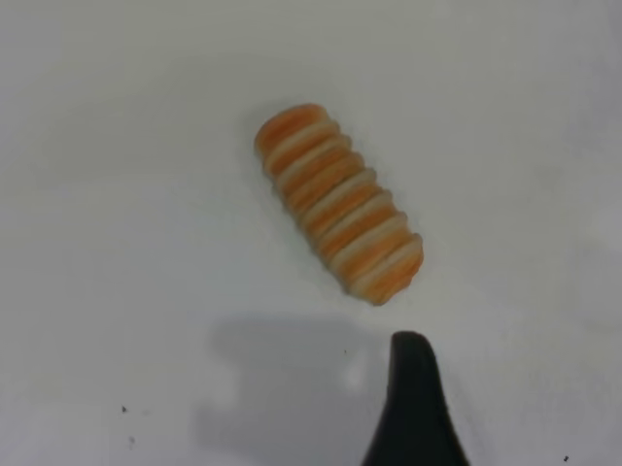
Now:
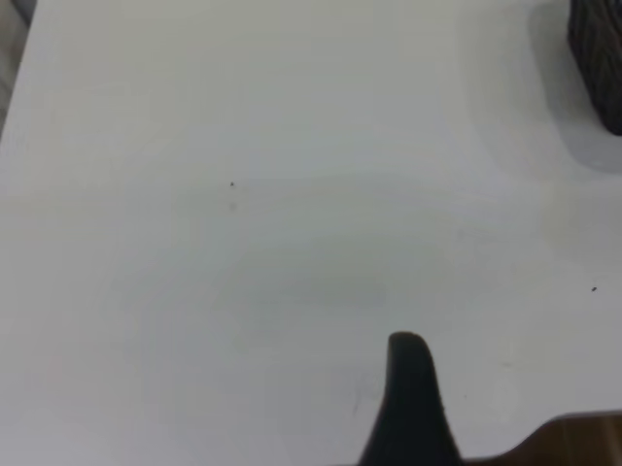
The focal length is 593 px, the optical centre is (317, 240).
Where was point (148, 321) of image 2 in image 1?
out of view
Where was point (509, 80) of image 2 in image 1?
[433, 181]
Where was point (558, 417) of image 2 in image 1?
out of view
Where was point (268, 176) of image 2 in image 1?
[166, 384]
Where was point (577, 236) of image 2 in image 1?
[539, 394]
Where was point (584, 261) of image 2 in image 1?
[550, 426]
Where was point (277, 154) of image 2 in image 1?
[170, 350]
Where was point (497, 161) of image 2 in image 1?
[436, 307]
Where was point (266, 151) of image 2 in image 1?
[155, 348]
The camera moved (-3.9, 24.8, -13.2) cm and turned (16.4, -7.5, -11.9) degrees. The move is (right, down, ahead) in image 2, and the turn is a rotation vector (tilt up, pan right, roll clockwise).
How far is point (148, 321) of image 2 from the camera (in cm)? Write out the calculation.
Same point in image 1: out of view, so can't triangulate
Estimated depth ≈ 45.5 cm
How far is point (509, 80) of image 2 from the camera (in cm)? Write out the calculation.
Same point in image 1: (433, 181)
Lens distortion: small
With the camera's turn undone = (433, 181) rotated by (-16.4, 7.5, 11.9) degrees = (511, 388)
Parallax in y = 388 - 80 = 308 px
Pixels from centre = 388 - 240 = 148 px
Depth = (focal length × move down - pixels from centre × move ahead) / parallax = (593 × 24.8 - 148 × (-13.2)) / 308 = (14706.4 - (-1953.6)) / 308 = 16660 / 308 = 54.1 cm
